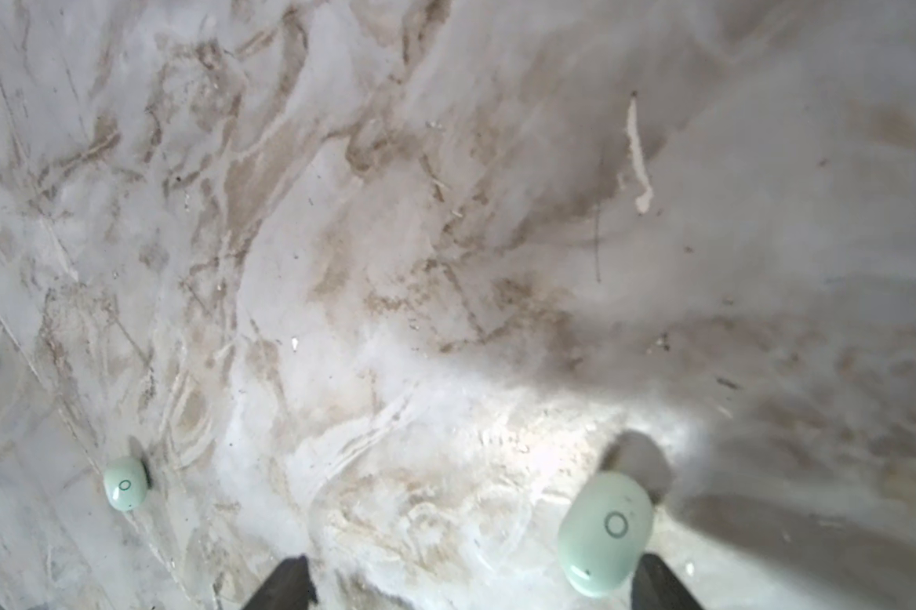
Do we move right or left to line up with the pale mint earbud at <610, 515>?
Right
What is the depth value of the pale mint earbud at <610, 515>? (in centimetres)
Approximately 10.6 centimetres
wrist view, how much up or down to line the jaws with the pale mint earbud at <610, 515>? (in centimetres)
Up by 0.1 centimetres
